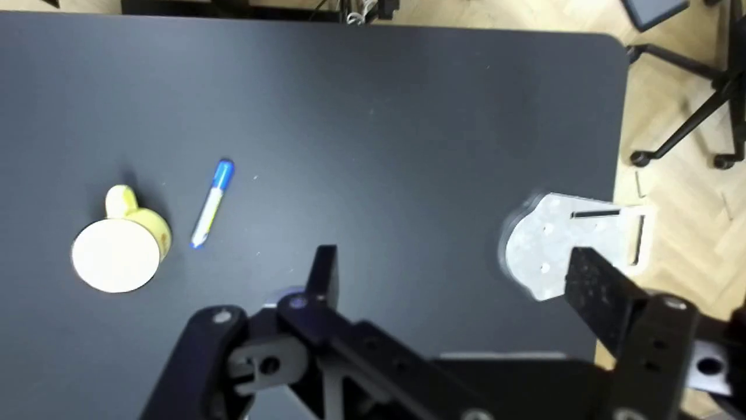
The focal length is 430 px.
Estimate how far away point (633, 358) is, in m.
0.09
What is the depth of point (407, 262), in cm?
69.1
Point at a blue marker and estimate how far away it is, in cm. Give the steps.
Pixel: (224, 172)
Edges: (196, 248), (228, 160)
Size in the image = sqrt((228 - 196)**2 + (248 - 160)**2) = 94 px
Real size ~ 13.0 cm
Distance = focal length * real size / size in the image = 430 * 13.0 / 94 = 59.5 cm
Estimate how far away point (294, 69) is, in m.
0.59
